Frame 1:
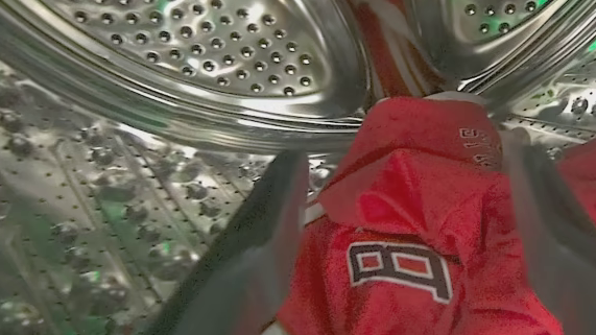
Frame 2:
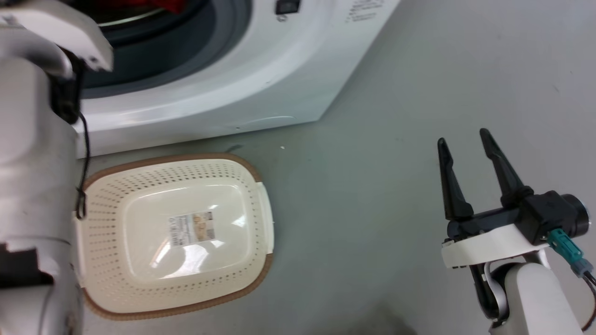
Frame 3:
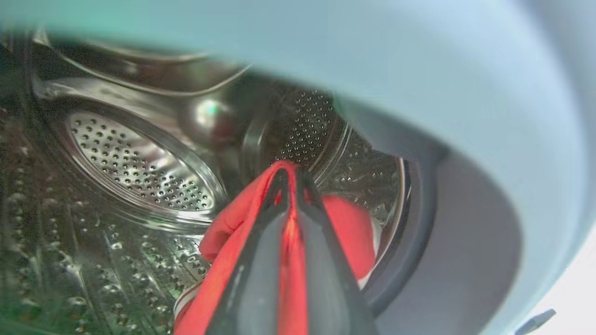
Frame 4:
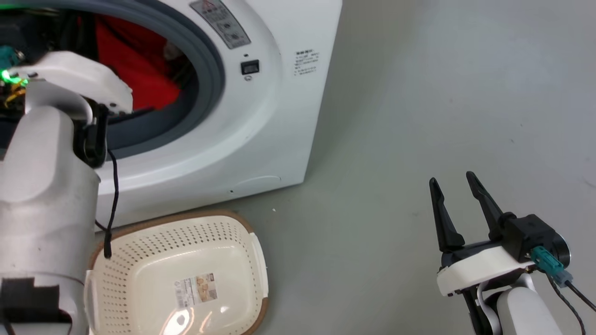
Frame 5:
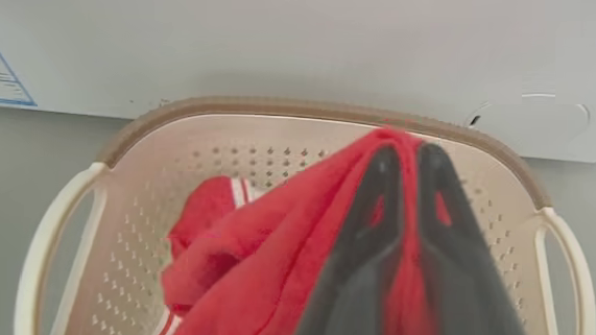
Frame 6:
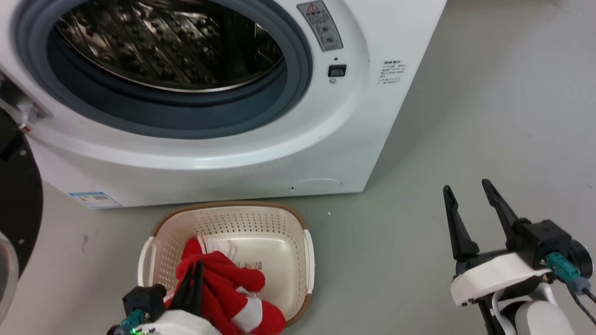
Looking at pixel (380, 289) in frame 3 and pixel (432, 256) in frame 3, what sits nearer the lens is pixel (432, 256) in frame 3.
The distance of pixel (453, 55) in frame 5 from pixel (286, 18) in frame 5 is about 5 inches.
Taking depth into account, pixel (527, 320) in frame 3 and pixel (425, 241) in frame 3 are 3 inches apart.
